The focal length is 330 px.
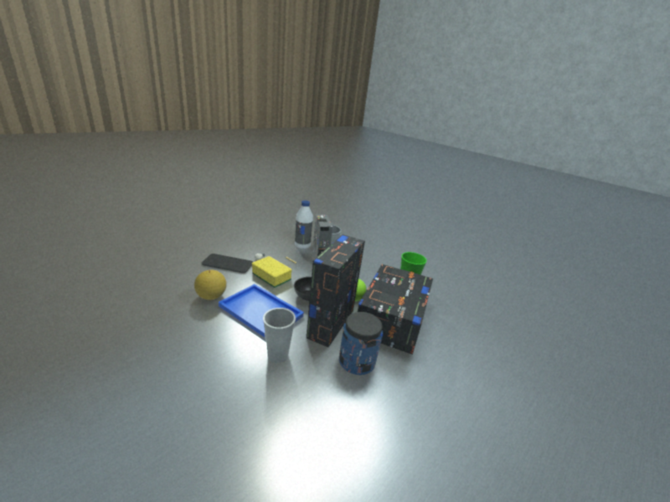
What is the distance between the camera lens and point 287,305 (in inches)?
35.66

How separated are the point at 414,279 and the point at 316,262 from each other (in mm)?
346

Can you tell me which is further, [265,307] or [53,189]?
[53,189]

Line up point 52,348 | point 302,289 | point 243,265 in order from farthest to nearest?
1. point 243,265
2. point 302,289
3. point 52,348

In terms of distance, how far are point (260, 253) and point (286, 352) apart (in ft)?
1.541

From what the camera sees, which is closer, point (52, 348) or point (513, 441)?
point (513, 441)

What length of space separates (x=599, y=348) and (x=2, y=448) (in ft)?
4.281

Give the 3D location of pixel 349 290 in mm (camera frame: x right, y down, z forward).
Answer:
(36, 99, 829)

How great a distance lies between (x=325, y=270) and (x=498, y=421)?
46.3 centimetres

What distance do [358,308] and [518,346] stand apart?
44.6cm

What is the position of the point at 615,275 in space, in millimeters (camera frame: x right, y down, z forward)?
(1108, 98, 1317)

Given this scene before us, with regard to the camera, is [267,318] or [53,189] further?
[53,189]

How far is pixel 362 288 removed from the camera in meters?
0.947

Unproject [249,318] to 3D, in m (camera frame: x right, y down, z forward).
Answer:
(-0.219, 0.173, 0.857)

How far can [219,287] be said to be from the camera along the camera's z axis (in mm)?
881

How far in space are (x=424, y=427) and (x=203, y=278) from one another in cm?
62.8

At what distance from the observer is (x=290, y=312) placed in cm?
73.3

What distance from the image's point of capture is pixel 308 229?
1207 mm

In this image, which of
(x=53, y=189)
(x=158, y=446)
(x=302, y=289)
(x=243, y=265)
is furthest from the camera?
(x=53, y=189)

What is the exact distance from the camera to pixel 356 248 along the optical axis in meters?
0.785

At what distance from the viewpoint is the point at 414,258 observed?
1.075m

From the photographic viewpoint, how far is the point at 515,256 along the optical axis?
1375 millimetres

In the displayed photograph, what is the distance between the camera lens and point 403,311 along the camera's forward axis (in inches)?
31.38
